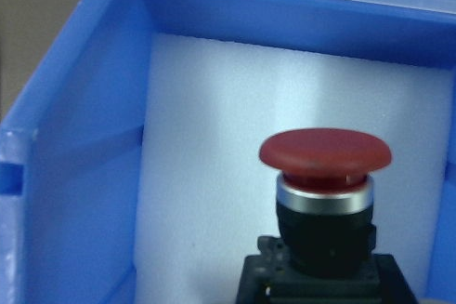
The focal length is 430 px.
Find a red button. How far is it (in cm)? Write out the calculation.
Location: (317, 158)
Edge pixels: (261, 159), (391, 159)
Size in the image = 391 - 261 = 130 px
Actual size ~ 4.3 cm
Distance = focal length * actual size / size in the image = 430 * 4.3 / 130 = 14.2 cm
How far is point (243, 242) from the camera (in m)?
0.253
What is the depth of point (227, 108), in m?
0.245
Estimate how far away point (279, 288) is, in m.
0.131
